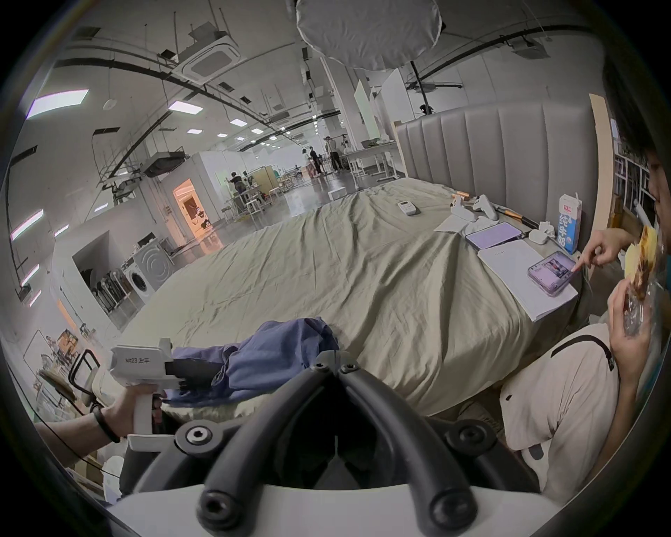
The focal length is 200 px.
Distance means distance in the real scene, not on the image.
> How far is the spot at (x=497, y=323) to the spot at (x=186, y=169)?
approximately 8678 millimeters
> Range to the spot at (x=376, y=356)?
approximately 278 millimeters
> how far away is the spot at (x=376, y=356) from the spot at (x=198, y=260)
approximately 1420 millimeters
> Where along the depth axis is the spot at (x=246, y=308), counting from the camera?
approximately 498 millimeters
> Taking 5000 millimeters as the threshold, is the spot at (x=229, y=157) beyond it from the camera?
yep
> Of the two, the spot at (x=408, y=217) and the spot at (x=198, y=260), which is closest to the camera?
the spot at (x=408, y=217)
> Find the depth of the spot at (x=186, y=169).
approximately 5424 millimeters
